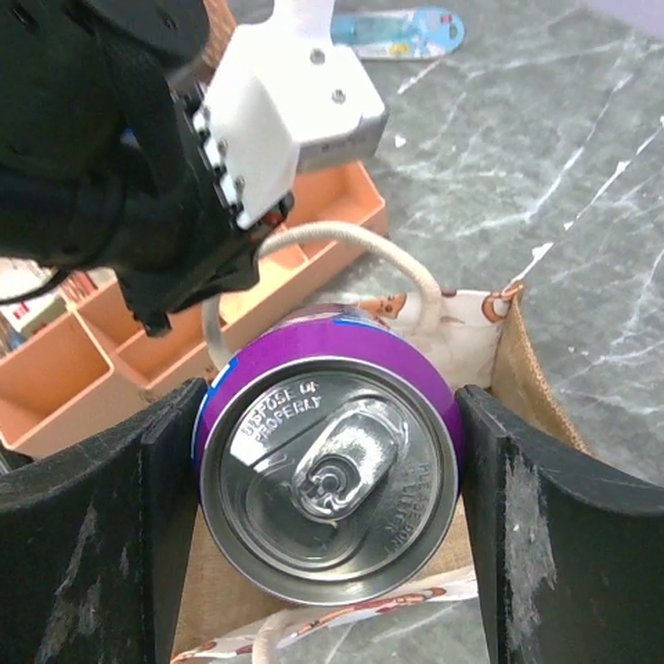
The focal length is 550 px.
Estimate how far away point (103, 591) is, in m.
0.082
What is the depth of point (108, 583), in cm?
8.5
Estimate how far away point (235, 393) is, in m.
0.114
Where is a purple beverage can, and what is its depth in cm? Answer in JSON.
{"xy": [329, 429], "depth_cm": 11.5}
